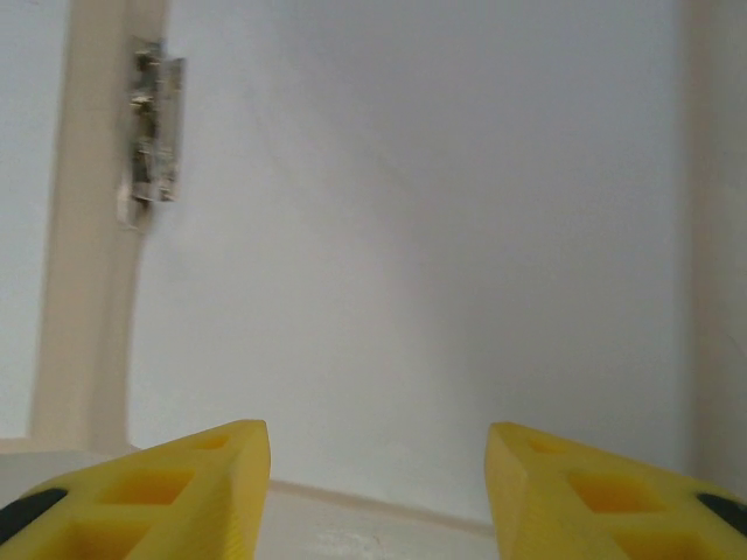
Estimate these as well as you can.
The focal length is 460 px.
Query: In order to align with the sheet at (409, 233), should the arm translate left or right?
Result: Right
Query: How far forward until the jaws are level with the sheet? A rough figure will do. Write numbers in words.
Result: Nine centimetres
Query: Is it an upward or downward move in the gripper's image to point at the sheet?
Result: Up
